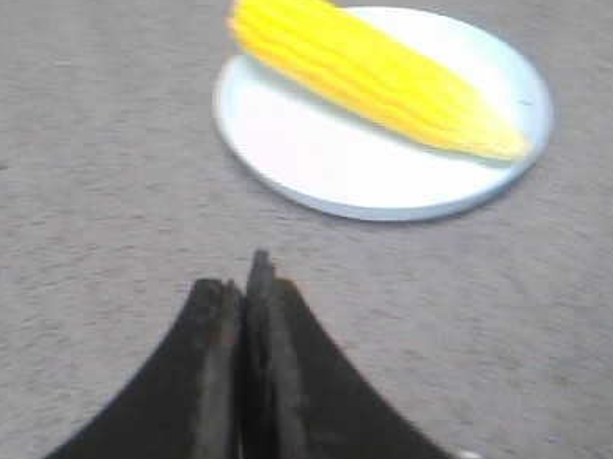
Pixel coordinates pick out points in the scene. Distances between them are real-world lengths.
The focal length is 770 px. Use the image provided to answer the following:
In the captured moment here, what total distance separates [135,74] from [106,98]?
30 millimetres

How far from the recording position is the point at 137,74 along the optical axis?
49.6cm

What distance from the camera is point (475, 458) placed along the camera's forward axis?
31.5cm

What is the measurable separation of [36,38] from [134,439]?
0.512m

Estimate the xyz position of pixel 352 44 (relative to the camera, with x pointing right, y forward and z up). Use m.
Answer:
(0.026, 0.420, 0.101)

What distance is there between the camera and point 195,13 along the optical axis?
1.795ft

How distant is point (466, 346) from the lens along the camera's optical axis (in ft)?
1.145

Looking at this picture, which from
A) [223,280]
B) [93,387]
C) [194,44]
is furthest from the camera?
[194,44]

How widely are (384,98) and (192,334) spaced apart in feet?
1.088

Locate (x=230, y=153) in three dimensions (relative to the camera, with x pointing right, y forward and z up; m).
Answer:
(-0.044, 0.437, 0.043)

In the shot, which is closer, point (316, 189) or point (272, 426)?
point (272, 426)

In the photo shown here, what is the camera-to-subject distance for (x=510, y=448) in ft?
1.043

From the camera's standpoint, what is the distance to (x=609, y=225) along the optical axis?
15.62 inches

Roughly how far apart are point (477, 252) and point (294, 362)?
0.997 ft

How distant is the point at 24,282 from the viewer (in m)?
0.376

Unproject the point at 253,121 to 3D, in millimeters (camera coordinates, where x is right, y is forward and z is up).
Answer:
(-31, 444, 63)

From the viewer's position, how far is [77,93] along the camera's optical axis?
48.2 centimetres

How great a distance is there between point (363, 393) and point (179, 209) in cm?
33.0

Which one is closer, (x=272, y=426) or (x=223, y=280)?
(x=272, y=426)

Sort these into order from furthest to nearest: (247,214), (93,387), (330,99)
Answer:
(330,99) → (247,214) → (93,387)

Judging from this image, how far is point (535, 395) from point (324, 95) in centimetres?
19.8

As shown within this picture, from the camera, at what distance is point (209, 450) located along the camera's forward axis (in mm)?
73

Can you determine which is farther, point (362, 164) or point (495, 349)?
point (362, 164)
